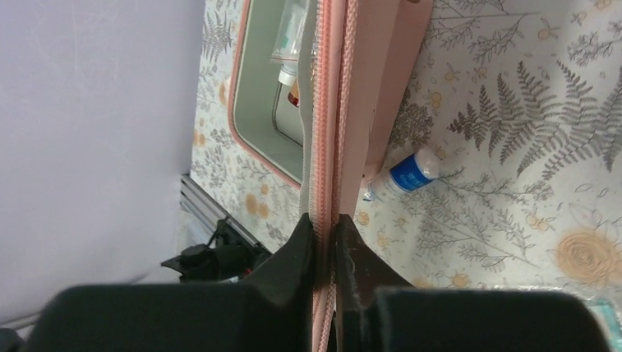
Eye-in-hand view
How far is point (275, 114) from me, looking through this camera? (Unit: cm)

54.5

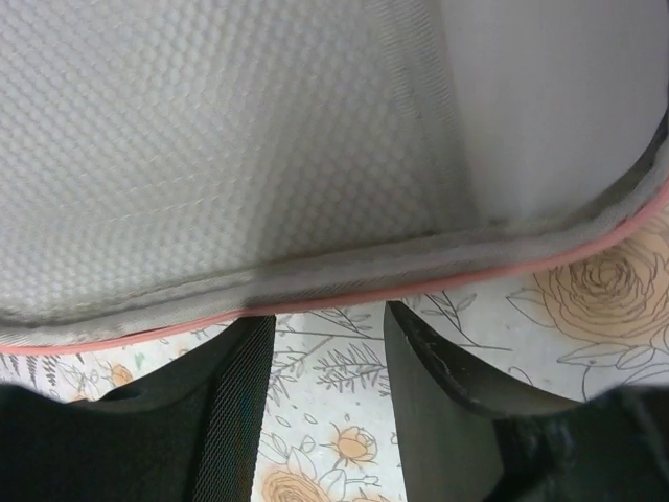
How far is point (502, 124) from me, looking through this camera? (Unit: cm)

11.9

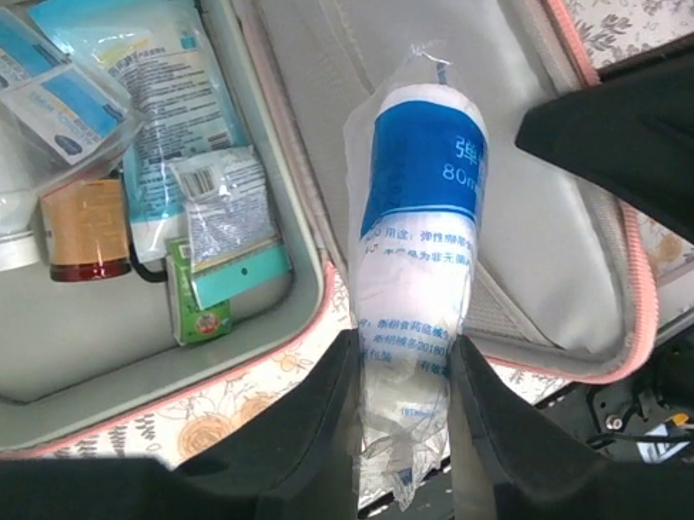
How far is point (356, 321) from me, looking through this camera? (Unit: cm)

14.4

